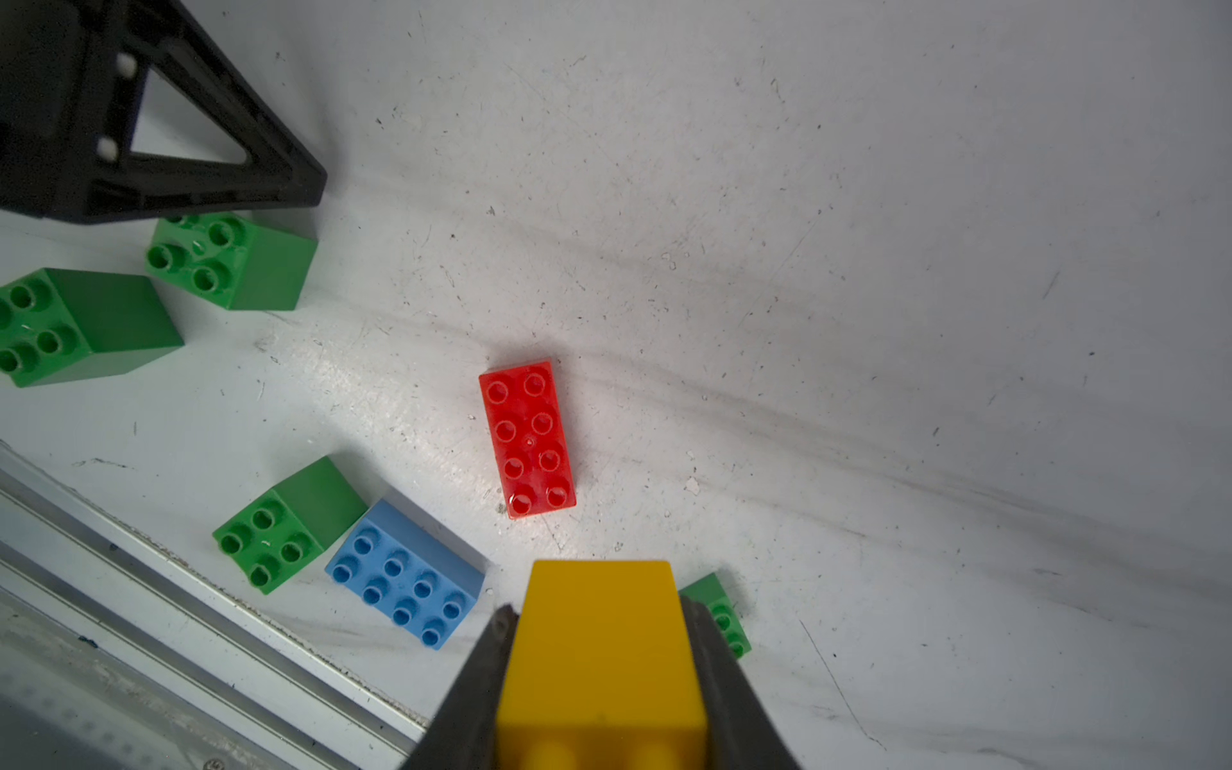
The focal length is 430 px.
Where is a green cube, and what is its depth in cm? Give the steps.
Position in the image: (292, 522)
Opposite edges: (266, 492), (316, 556)
Apparent span = √((316 - 266)² + (556 - 492)²) = 81 px
Physical span ≈ 3.1 cm
Depth = focal length · physical span / apparent span = 430 · 3.1 / 81 = 16.5 cm
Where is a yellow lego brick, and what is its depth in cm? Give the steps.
Position in the image: (600, 696)
Opposite edges: (509, 665), (693, 665)
Apparent span = 693 - 509 = 184 px
Physical span ≈ 3.1 cm
Depth = focal length · physical span / apparent span = 430 · 3.1 / 184 = 7.2 cm
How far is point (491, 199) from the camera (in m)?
0.194
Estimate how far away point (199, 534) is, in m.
0.206
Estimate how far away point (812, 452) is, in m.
0.222
